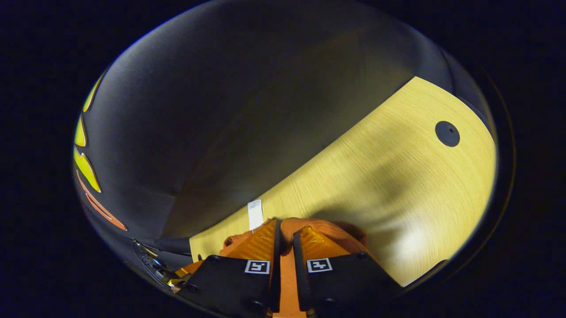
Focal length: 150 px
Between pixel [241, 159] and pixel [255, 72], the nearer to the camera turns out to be pixel [255, 72].
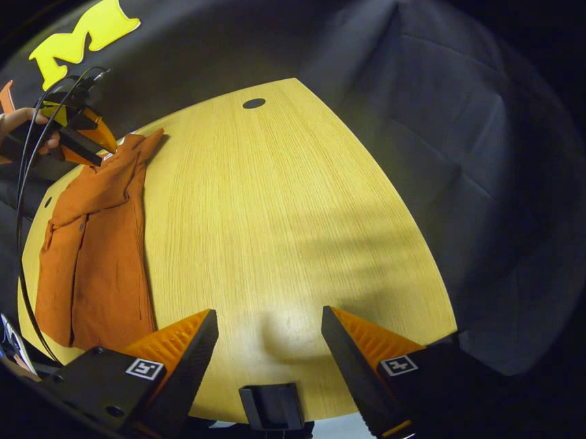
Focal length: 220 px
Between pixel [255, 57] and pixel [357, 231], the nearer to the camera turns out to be pixel [357, 231].
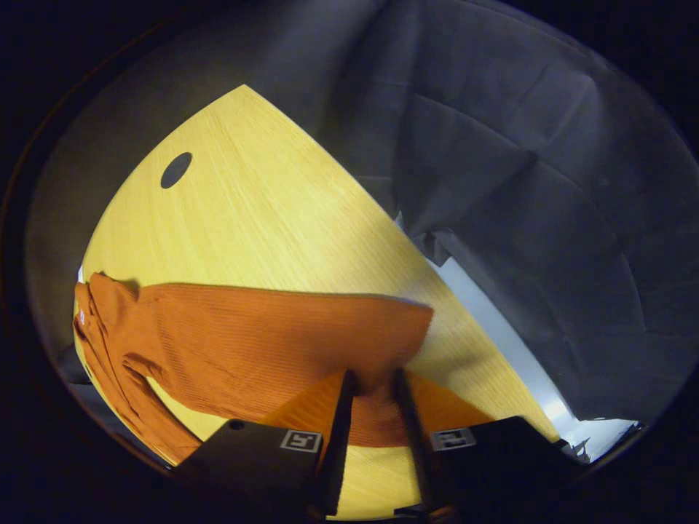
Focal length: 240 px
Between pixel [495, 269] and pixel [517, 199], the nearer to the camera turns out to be pixel [517, 199].
